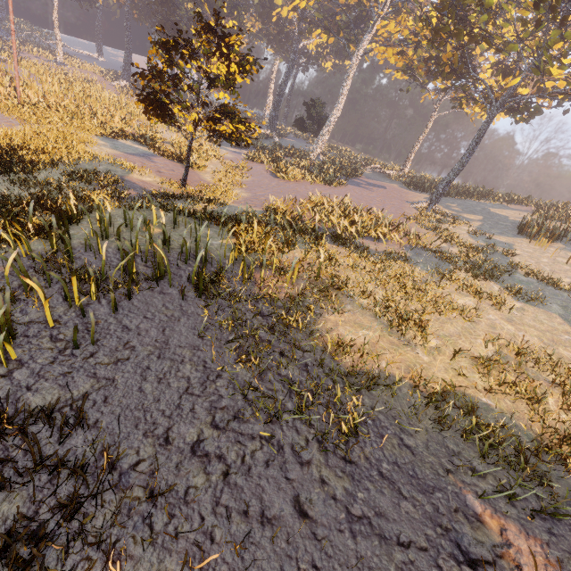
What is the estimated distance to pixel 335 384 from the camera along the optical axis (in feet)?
17.3

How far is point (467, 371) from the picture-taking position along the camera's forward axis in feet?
20.6

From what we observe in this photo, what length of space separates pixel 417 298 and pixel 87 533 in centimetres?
850

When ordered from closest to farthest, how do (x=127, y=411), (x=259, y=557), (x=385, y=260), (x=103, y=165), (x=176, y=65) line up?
(x=259, y=557)
(x=127, y=411)
(x=385, y=260)
(x=176, y=65)
(x=103, y=165)

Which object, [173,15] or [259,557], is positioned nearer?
[259,557]

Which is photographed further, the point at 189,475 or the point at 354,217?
the point at 354,217

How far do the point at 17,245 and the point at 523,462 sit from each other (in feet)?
36.9

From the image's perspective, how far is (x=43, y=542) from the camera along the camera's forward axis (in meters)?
2.56

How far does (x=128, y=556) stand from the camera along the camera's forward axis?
2854 mm

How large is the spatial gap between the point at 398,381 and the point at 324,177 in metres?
21.3

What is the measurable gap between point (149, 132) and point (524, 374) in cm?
2731

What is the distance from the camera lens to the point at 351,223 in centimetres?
1421

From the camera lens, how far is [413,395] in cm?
540

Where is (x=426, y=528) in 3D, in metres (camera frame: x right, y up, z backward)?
(1.74, -3.00, -3.53)

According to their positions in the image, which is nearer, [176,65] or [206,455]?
[206,455]

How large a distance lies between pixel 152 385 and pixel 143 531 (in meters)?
1.92

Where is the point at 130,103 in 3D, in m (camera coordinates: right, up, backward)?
(-17.89, 20.99, -33.00)

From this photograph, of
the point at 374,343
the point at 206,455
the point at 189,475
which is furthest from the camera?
the point at 374,343

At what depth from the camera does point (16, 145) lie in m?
13.1

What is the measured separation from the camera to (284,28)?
47812mm

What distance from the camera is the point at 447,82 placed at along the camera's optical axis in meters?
27.1

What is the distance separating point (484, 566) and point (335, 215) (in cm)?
1335

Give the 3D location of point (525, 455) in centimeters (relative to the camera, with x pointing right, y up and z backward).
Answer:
(393, -278, -466)
